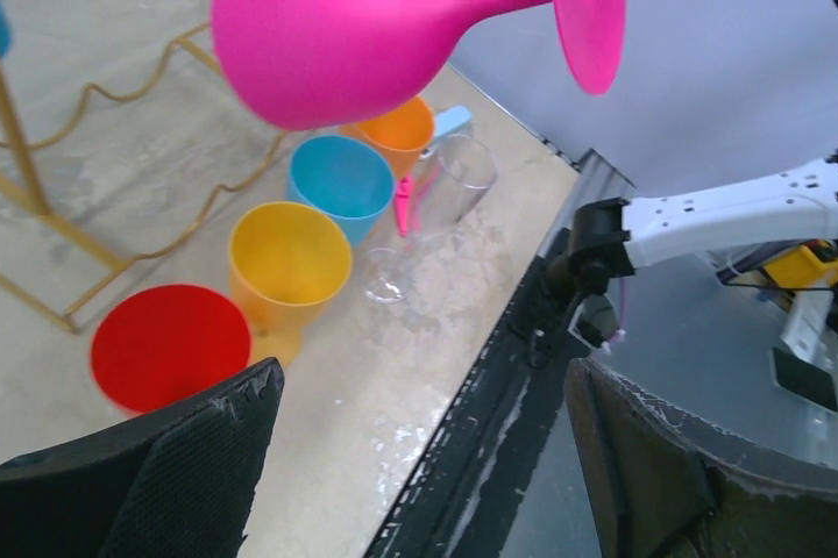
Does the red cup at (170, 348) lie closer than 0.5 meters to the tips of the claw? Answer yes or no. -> yes
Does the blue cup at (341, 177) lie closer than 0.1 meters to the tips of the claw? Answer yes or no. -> no
